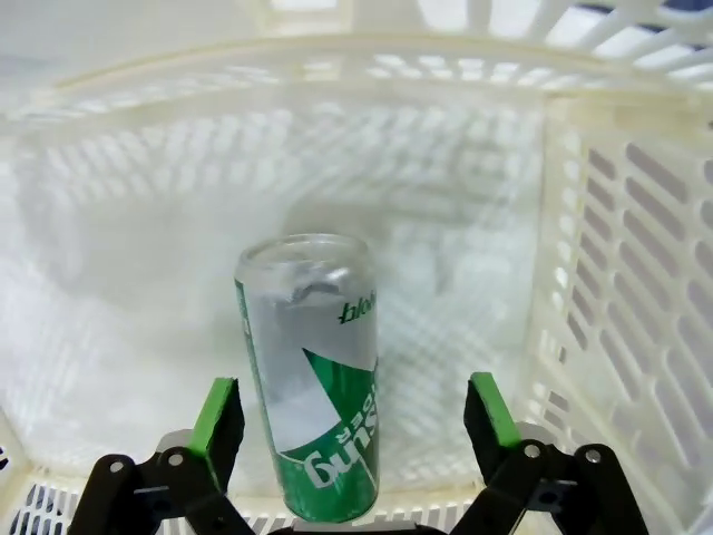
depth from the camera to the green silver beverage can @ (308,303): 13 cm
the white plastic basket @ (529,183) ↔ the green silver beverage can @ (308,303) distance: 11 cm
